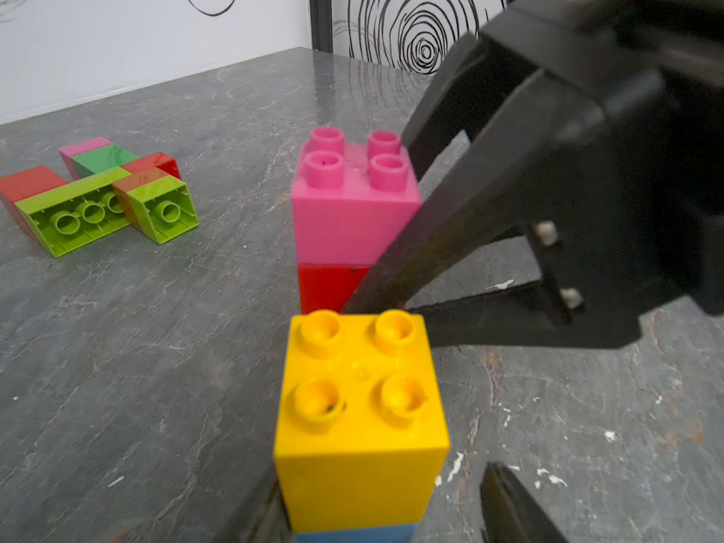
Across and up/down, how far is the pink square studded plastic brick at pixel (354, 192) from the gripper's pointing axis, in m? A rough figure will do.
left: 0.01 meters, up: 0.07 meters
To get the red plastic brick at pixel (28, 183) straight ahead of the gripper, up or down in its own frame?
up
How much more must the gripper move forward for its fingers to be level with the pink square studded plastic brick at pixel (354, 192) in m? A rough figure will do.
approx. 0.03 meters
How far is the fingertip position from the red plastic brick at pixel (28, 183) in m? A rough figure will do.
approx. 0.30 meters
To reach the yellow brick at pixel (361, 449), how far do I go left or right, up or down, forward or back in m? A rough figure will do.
left: 0.01 meters, up: 0.03 meters, back: 0.01 meters
